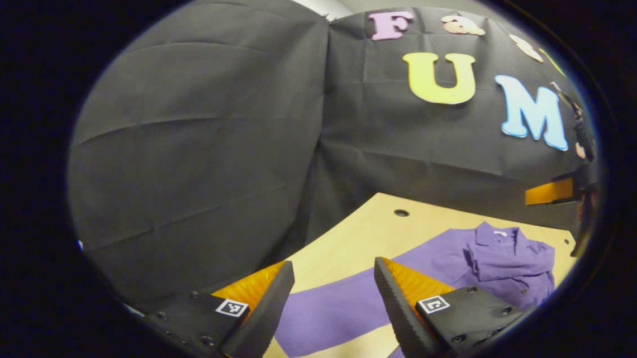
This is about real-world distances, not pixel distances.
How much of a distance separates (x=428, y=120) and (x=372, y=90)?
0.350 m

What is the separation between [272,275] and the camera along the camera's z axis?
115 millimetres

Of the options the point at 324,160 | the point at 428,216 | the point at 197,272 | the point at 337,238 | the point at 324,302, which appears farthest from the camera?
the point at 324,160

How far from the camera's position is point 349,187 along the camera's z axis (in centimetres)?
98.7

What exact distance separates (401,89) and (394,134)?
0.272 meters

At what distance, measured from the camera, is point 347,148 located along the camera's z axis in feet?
3.146

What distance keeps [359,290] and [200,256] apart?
0.774 m

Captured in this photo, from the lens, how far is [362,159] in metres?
0.902

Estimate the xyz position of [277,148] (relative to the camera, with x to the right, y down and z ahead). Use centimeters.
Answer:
(-21.5, -18.1, 89.9)

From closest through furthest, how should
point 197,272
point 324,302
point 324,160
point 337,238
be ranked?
1. point 324,302
2. point 337,238
3. point 197,272
4. point 324,160

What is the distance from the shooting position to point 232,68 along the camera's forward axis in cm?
61.2

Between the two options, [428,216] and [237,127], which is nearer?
[428,216]

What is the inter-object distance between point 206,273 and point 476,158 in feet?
4.569

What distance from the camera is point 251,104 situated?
0.740m

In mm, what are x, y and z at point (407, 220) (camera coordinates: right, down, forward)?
(286, 154, 510)

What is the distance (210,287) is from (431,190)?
1.262 meters

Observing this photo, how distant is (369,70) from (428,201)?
33.13 inches

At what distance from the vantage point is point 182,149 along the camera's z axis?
22.10 inches

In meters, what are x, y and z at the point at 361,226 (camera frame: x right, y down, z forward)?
(0.125, 0.157, 0.492)

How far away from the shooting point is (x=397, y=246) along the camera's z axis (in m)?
0.384

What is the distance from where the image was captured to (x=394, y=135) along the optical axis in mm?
765

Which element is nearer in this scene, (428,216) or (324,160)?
(428,216)

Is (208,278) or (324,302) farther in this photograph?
(208,278)
